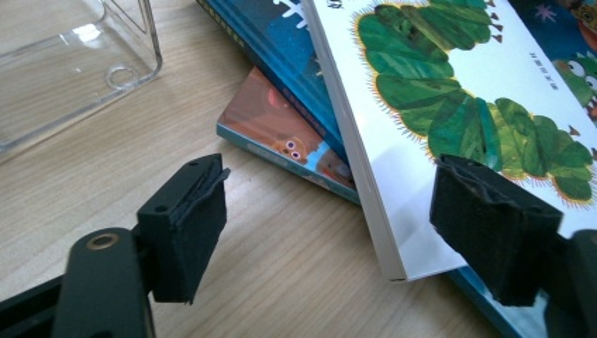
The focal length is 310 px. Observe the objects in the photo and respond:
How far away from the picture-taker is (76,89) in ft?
0.48

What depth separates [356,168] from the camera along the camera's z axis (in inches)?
4.41

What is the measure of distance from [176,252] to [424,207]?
0.247ft

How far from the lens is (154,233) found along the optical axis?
6.6 centimetres

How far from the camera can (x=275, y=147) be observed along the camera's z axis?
0.13 meters

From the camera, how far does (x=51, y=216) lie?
4.87 inches

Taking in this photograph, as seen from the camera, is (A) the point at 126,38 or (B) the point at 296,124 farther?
(A) the point at 126,38

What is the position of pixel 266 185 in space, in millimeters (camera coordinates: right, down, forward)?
(-15, 8, 148)

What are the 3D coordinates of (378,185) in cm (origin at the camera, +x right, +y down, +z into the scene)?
(2.7, 0.6, 10.0)

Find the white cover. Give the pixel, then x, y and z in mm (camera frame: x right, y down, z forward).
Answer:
(437,106), at (57, -25, 124)

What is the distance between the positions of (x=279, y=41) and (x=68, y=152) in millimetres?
109

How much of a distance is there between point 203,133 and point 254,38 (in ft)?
0.17

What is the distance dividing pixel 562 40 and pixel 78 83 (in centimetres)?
29.1

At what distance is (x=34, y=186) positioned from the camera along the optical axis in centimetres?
12.6

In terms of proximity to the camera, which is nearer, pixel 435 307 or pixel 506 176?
pixel 506 176

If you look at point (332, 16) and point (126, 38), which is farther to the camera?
point (126, 38)

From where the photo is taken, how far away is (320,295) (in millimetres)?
133

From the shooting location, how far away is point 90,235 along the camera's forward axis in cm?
6.7
